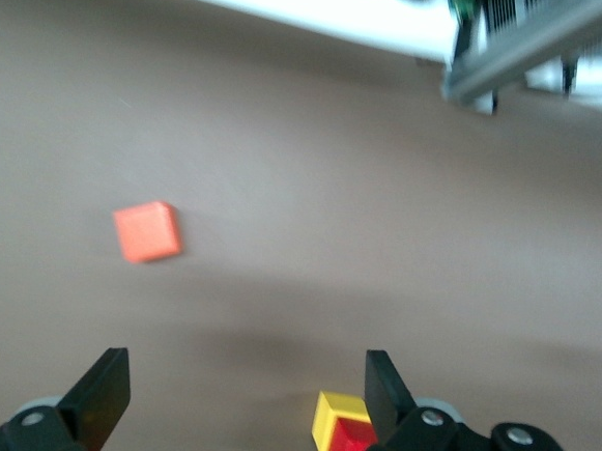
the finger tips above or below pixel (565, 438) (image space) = above
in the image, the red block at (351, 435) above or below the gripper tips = below
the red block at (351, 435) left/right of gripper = right
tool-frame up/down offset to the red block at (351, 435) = 17 centimeters down
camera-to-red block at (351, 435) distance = 38 centimeters
